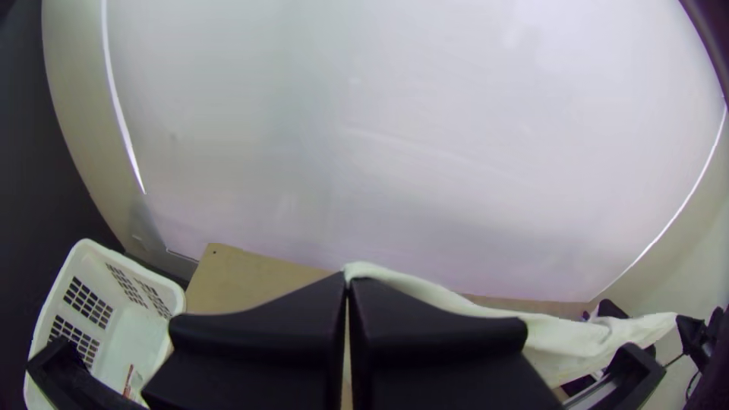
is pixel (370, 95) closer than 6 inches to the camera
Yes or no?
no
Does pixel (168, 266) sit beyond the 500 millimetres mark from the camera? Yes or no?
yes
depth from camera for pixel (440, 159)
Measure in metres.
0.44 metres
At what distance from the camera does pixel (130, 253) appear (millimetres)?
1049 millimetres
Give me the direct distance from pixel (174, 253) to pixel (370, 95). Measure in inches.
36 inches
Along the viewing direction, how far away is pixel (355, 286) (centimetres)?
8 centimetres
